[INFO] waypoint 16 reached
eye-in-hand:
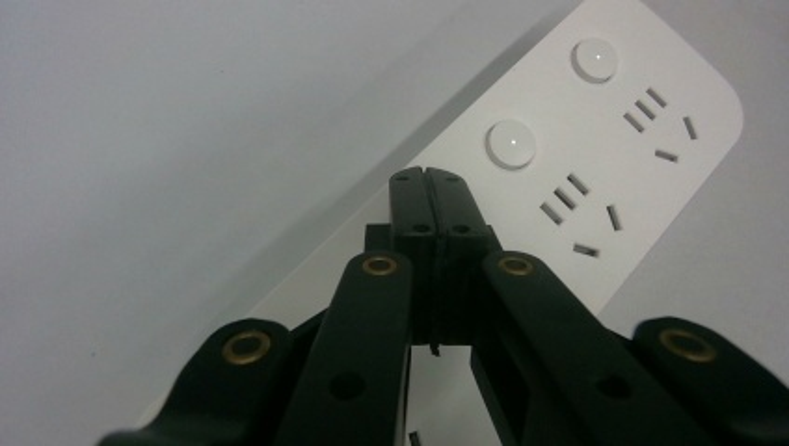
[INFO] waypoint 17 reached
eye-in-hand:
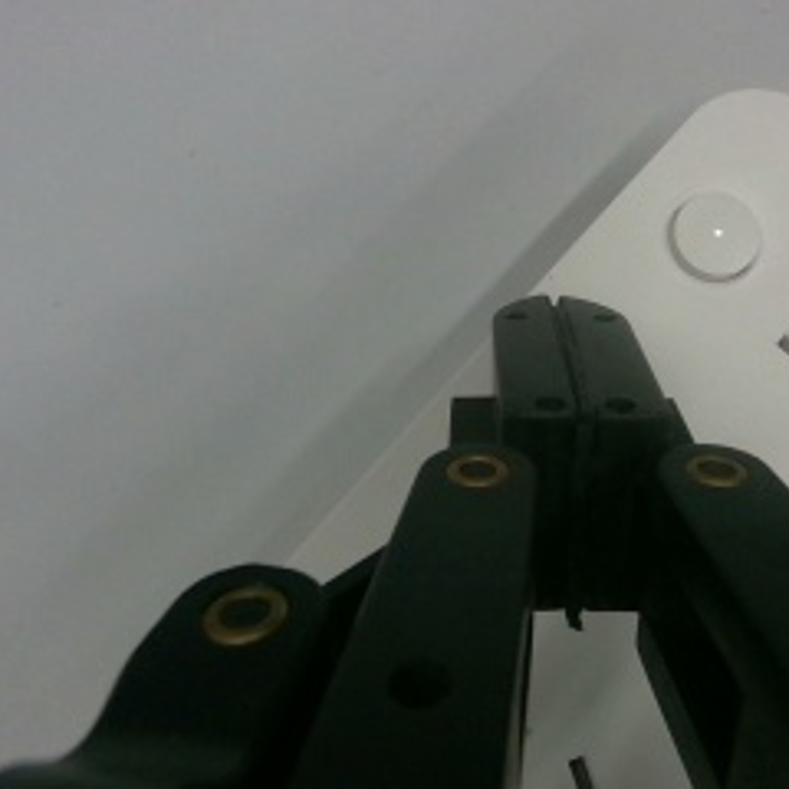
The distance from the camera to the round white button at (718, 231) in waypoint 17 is 11.9 centimeters.
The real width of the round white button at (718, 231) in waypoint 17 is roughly 1.6 centimeters.
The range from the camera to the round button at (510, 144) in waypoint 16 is 12.0 centimeters.
